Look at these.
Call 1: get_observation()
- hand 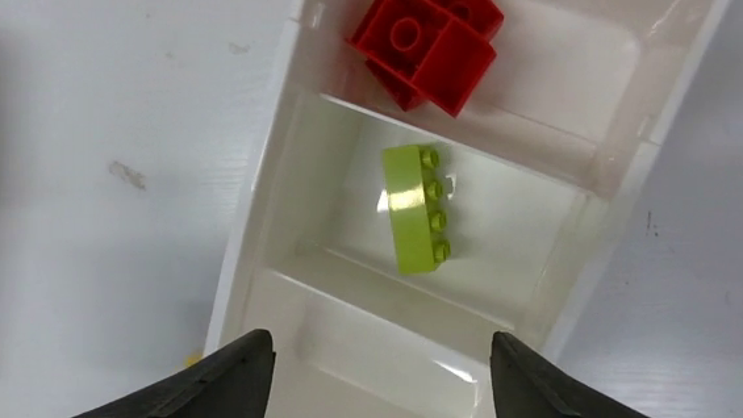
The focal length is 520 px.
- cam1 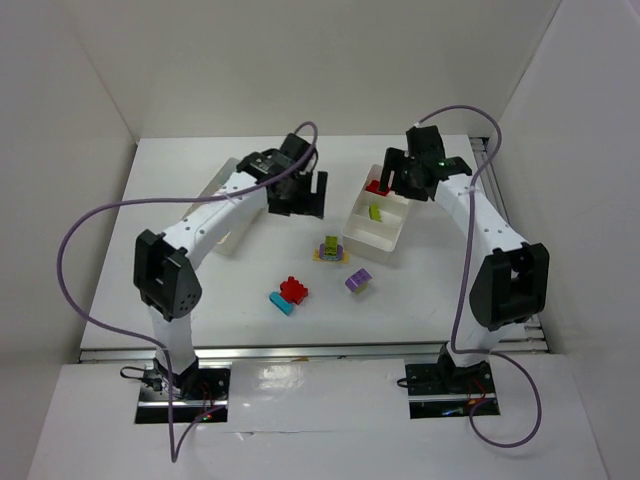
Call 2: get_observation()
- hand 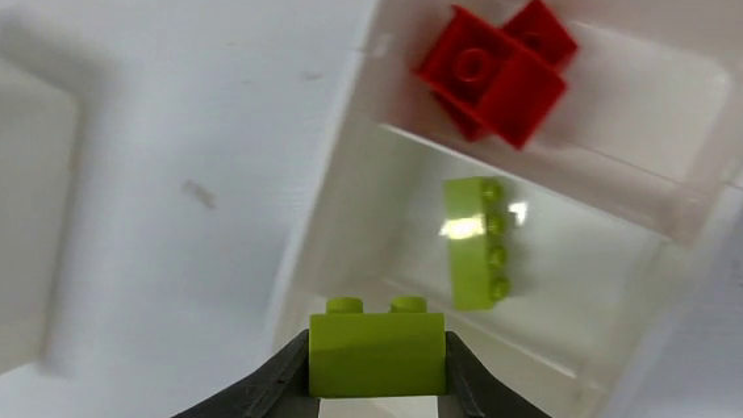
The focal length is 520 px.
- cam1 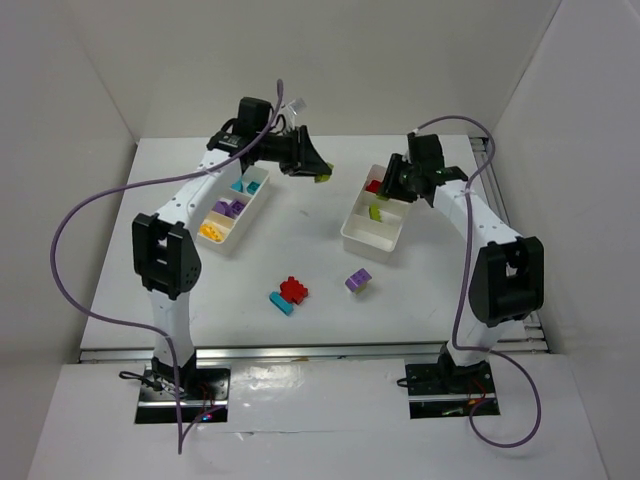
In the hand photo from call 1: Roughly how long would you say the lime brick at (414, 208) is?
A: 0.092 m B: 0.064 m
B
